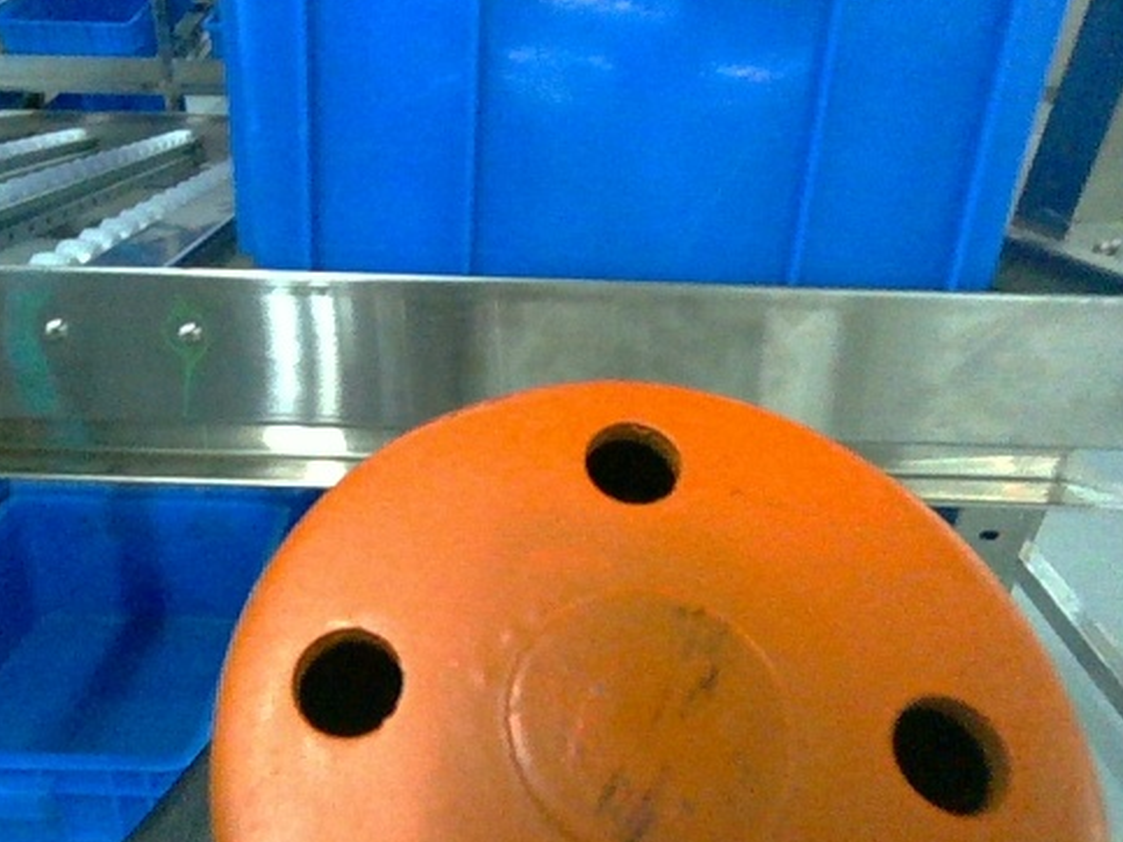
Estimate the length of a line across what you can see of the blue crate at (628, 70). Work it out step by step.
Actual size ~ 31.3 cm
Edges: (229, 70), (1045, 70)
Apparent size = 1045 - 229 = 816 px
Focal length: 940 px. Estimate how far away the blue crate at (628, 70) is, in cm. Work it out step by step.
Distance from the camera = focal length * actual size / apparent size = 940 * 31.3 / 816 = 36.1 cm
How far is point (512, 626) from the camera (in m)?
0.073
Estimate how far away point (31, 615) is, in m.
1.046
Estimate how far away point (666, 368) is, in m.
0.384
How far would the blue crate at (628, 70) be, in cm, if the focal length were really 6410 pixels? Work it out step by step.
Distance from the camera = focal length * actual size / apparent size = 6410 * 31.3 / 816 = 245.9 cm
